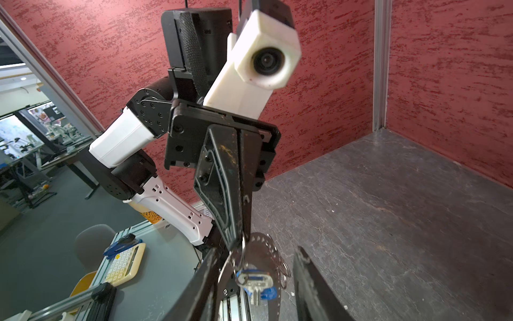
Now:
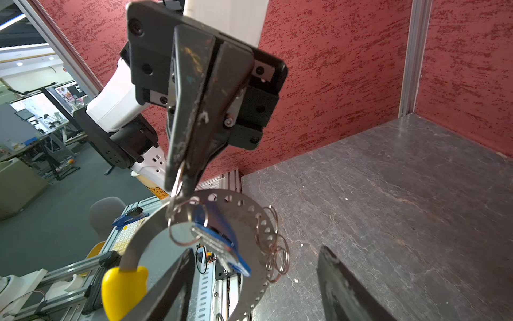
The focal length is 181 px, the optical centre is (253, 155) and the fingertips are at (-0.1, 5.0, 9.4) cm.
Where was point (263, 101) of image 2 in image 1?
[265, 157]
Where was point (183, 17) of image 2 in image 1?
[205, 109]
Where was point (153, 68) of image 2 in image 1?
[184, 147]
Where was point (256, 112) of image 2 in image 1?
[259, 165]
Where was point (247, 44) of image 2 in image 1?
[252, 120]
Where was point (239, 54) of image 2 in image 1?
[252, 138]
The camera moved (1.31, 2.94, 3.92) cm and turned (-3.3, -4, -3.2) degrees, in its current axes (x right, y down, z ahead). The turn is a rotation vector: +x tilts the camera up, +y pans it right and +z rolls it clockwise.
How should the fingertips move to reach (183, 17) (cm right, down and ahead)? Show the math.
Match in image 1: (205, 109)
Lens distortion: small
Corrected for the turn = (205, 109) rotated by (3.3, 4, 3.2) degrees = (221, 96)
Disparity in y = 96 - 17 = 79 px
Pixels from centre = 96 - 155 = -59 px
Depth = (focal length * move down - pixels from centre * move ahead) / disparity = (181 * 2.94 - (-59) * 3.92) / 79 = (532.14 - (-231.28)) / 79 = 763.42 / 79 = 9.7 cm
Right of the camera ≈ -3.7 cm
Down from the camera ≈ -6.9 cm
From the fingertips = (right, down, depth) - fingertips = (-3.7, -6.9, 9.7) - (-0.1, 5.0, 9.4) = (-3.6, -11.9, 0.3) cm
Between the fingers? no
